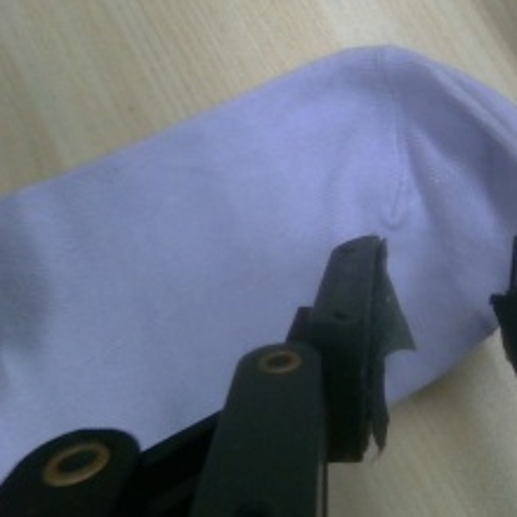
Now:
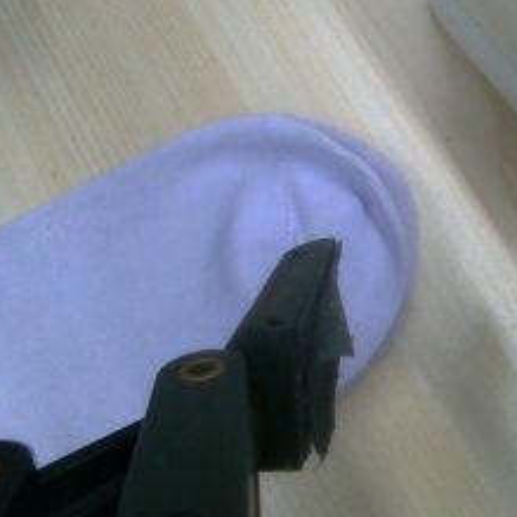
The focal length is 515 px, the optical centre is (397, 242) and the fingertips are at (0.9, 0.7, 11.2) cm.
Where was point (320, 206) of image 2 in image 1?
[438, 156]
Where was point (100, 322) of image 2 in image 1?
[198, 270]
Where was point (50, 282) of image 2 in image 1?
[143, 224]
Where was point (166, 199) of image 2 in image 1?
[271, 141]
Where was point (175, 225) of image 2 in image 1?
[281, 170]
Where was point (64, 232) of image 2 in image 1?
[160, 172]
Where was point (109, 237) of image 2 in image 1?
[210, 179]
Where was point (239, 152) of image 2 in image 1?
[351, 91]
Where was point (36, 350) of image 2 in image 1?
[130, 297]
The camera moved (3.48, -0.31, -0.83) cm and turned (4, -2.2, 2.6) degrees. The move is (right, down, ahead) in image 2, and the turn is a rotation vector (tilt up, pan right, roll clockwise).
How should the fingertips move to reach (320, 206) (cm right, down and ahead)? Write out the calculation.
Same point in image 1: (438, 156)
Lens distortion: small
Corrected for the turn = (438, 156) rotated by (-4, 2.2, -2.6) degrees = (454, 190)
Parallax in x = 454 - 320 = 134 px
Pixels from centre = 454 - 397 = 57 px
Depth = (focal length × move right - pixels from centre × move ahead) / parallax = (515 × 3.48 - 57 × (-0.83)) / 134 = (1792.2 - (-47.31)) / 134 = 1839.51 / 134 = 13.7 cm
Right of the camera = (x - centre x) × depth / focal length = (320 - 397) × 13.7 / 515 = -2.0 cm
Down from the camera = (y - centre y) × depth / focal length = (206 - 242) × 13.7 / 515 = -1.0 cm
From the fingertips = (right, down, depth) - fingertips = (-2.0, -1.0, 13.7) - (0.9, 0.7, 11.2) = (-2.9, -1.7, 2.5) cm
Between the fingers? no
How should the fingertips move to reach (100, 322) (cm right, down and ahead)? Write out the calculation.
Same point in image 1: (198, 270)
Lens distortion: small
Corrected for the turn = (198, 270) rotated by (-4, 2.2, -2.6) degrees = (221, 314)
Parallax in x = 221 - 100 = 121 px
Pixels from centre = 221 - 397 = -176 px
Depth = (focal length × move right - pixels from centre × move ahead) / parallax = (515 × 3.48 - (-176) × (-0.83)) / 121 = (1792.2 - 146.08) / 121 = 1646.12 / 121 = 13.6 cm
Right of the camera = (x - centre x) × depth / focal length = (100 - 397) × 13.6 / 515 = -7.8 cm
Down from the camera = (y - centre y) × depth / focal length = (322 - 242) × 13.6 / 515 = 2.1 cm
From the fingertips = (right, down, depth) - fingertips = (-7.8, 2.1, 13.6) - (0.9, 0.7, 11.2) = (-8.7, 1.4, 2.4) cm
Between the fingers? no
